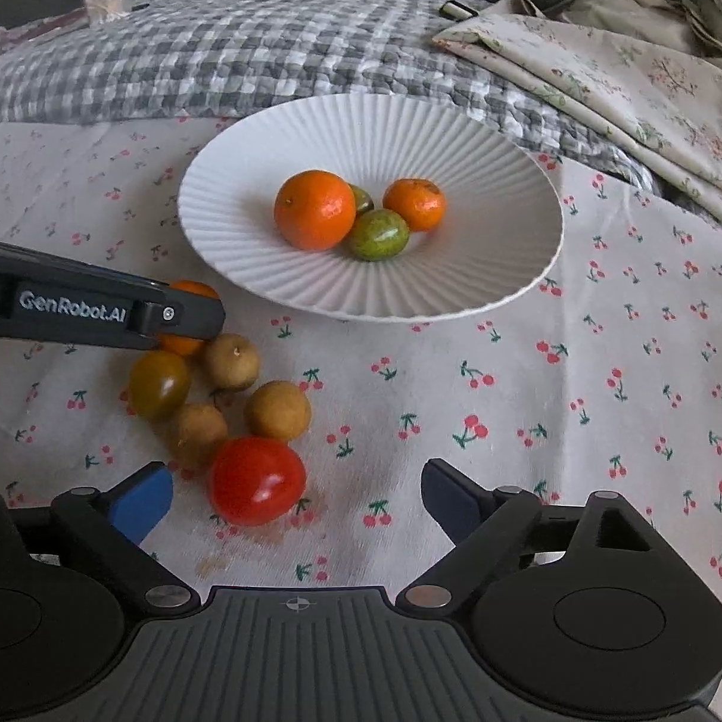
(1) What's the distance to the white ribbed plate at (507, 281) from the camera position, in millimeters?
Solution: ~184 millimeters
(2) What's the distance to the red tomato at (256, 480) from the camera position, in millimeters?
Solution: ~153 millimeters
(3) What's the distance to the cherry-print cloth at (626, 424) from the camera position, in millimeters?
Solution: ~175 millimeters
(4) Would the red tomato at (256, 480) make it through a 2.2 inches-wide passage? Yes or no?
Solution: yes
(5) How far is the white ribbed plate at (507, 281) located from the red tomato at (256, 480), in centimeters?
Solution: ~13.8 centimeters
